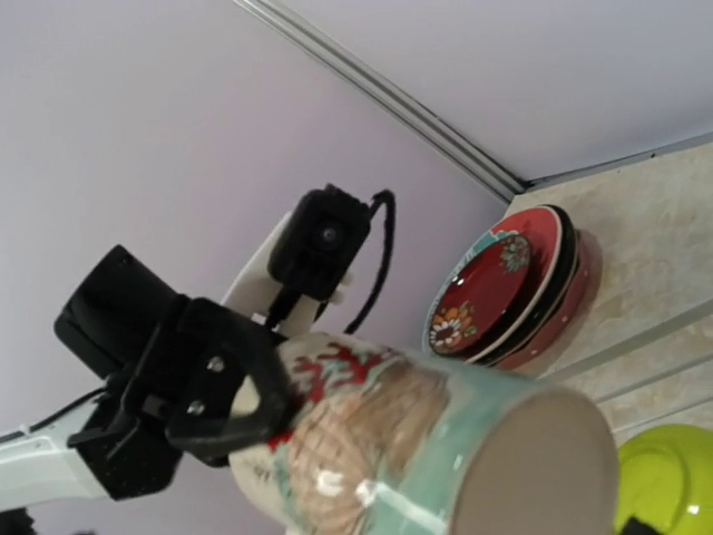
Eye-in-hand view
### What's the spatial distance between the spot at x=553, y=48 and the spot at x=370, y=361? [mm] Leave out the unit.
504

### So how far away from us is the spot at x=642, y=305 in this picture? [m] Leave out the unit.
0.460

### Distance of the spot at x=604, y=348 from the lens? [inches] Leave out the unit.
18.6

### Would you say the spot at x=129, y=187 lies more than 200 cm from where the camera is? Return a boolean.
false

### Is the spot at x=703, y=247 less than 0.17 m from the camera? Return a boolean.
false

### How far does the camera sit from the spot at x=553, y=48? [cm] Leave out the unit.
56.7

